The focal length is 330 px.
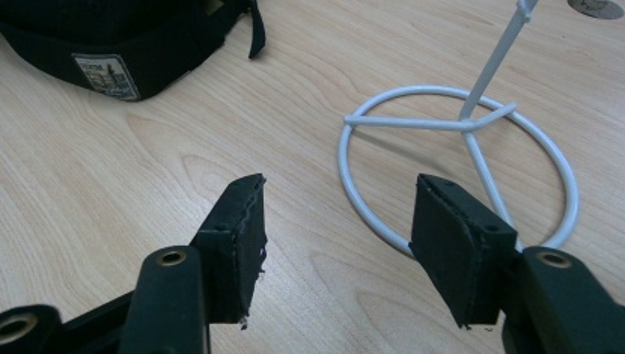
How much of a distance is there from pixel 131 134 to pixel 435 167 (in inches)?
7.44

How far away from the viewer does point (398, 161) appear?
0.197 meters

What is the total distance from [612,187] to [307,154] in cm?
17.8

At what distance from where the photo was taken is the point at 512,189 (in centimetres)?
18.7

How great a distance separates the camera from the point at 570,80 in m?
0.248

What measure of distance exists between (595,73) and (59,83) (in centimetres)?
40.3

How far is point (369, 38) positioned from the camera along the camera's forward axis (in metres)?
0.275

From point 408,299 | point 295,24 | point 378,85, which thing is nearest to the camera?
point 408,299

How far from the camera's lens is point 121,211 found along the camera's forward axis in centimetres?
17.3

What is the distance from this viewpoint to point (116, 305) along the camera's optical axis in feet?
0.203

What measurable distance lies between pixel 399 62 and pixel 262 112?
118mm

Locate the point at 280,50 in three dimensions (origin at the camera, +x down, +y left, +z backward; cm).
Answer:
(-10.1, 2.5, -26.1)

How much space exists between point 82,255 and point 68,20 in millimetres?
141

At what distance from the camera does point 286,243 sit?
0.539 feet

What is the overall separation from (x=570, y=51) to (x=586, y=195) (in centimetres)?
15.4

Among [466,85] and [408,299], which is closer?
[408,299]

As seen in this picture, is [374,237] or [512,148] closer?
[374,237]

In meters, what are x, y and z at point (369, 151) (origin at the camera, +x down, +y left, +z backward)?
(-0.016, -0.035, -0.201)

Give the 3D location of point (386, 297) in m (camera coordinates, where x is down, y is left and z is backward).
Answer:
(0.055, -0.034, -0.149)

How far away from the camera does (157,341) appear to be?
47 millimetres

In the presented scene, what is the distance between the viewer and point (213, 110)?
0.220 m

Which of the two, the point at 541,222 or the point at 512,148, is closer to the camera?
the point at 541,222

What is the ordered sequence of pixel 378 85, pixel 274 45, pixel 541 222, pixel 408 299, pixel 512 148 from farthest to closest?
pixel 274 45 > pixel 378 85 > pixel 512 148 > pixel 541 222 > pixel 408 299
